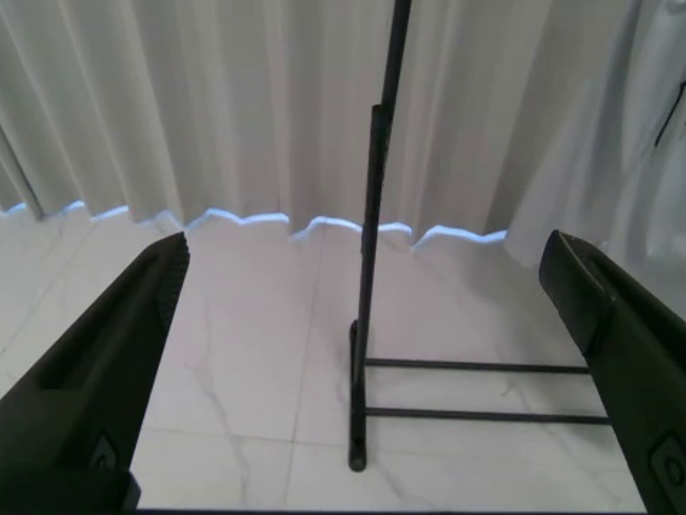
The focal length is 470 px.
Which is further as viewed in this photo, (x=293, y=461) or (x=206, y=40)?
(x=206, y=40)

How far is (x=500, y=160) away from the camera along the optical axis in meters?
1.46

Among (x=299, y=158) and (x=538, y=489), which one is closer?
(x=538, y=489)

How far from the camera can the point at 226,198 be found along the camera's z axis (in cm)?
162.4

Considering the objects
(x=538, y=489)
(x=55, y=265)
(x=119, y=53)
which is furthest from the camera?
(x=55, y=265)

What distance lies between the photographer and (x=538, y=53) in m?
1.23

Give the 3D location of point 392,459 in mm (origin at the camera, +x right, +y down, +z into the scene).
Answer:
(112, 462, 1060)

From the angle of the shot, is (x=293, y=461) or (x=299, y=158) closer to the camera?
(x=293, y=461)

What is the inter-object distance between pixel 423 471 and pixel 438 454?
5.5cm

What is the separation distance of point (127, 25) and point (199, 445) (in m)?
1.07

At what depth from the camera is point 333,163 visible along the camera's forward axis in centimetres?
151.3

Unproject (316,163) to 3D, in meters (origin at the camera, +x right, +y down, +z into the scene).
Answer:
(-0.087, -0.303, 1.509)

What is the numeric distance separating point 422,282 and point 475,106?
1.788 feet

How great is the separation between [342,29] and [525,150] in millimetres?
660

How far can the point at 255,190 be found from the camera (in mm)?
1587

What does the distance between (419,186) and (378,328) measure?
490 mm

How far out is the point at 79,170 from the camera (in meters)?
1.49

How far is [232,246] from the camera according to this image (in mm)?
1550

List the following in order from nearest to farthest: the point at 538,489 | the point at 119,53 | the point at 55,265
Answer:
the point at 538,489, the point at 119,53, the point at 55,265

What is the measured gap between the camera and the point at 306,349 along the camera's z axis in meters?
1.27

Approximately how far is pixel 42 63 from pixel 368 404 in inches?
49.89

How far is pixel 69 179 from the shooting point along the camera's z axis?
1.54 meters

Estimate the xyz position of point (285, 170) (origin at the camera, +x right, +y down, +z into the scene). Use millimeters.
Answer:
(-183, -272, 1465)
